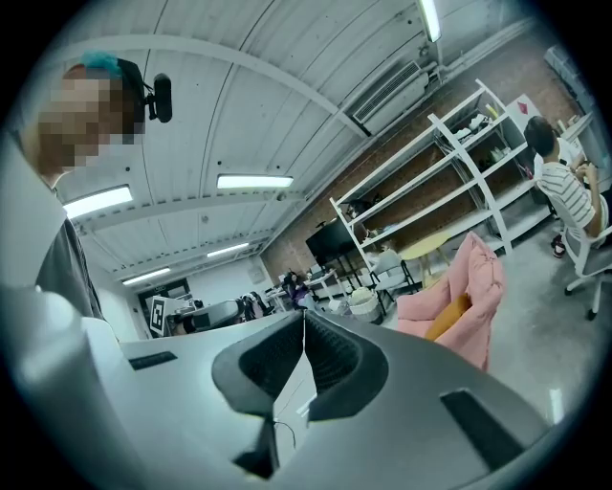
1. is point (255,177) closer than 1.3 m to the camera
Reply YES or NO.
NO
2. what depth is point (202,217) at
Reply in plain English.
The distance from the camera to point (202,217) is 2.57 m.
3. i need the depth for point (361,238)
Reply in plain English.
The distance between the camera and point (361,238) comes out to 2.92 m.
